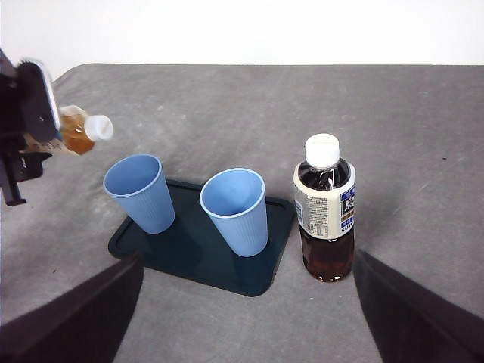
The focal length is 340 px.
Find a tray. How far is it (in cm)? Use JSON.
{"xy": [190, 251], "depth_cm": 49.5}
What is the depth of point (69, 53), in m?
0.971
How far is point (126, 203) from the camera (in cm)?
46.3
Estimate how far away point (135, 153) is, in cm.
67.8
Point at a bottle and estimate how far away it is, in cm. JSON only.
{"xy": [325, 177], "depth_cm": 31.7}
